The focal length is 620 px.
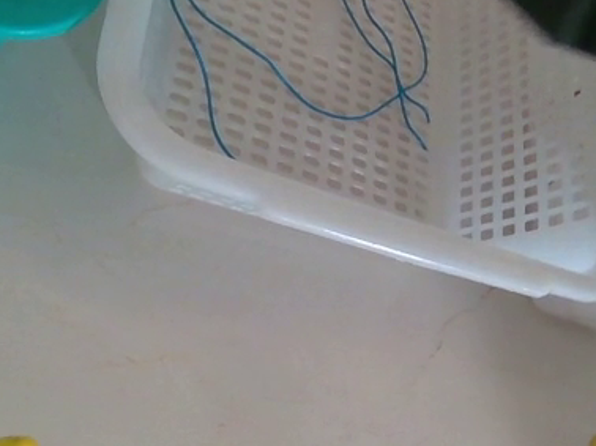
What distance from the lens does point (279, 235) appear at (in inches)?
13.03

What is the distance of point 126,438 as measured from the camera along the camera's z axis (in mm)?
265

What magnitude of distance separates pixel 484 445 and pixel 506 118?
0.20 metres

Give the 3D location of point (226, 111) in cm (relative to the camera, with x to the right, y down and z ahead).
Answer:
(-3.8, -5.9, 33.1)

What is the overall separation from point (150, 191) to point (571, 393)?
0.30m

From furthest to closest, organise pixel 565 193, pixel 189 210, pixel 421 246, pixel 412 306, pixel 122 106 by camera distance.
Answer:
pixel 412 306, pixel 565 193, pixel 189 210, pixel 421 246, pixel 122 106

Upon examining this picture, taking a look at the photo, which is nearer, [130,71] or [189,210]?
[130,71]

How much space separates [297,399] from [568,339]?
0.714 feet

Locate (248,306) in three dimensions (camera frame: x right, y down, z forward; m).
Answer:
(-0.025, 0.042, 0.311)

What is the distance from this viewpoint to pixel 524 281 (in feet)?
0.86

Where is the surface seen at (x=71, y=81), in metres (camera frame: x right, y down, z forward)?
(-0.108, -0.068, 0.298)

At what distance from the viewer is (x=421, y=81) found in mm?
415

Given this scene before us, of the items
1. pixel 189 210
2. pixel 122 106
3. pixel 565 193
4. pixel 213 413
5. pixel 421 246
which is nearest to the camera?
pixel 122 106

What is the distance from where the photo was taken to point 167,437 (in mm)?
273

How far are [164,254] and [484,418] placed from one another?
214 millimetres

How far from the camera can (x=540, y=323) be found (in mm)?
412

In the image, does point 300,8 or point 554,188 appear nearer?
point 554,188

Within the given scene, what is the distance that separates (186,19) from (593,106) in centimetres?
22.7

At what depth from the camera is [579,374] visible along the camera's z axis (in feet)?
1.37

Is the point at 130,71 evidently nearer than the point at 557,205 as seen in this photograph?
Yes

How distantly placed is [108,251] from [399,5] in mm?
264

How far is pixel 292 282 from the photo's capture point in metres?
0.33

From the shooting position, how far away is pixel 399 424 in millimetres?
335
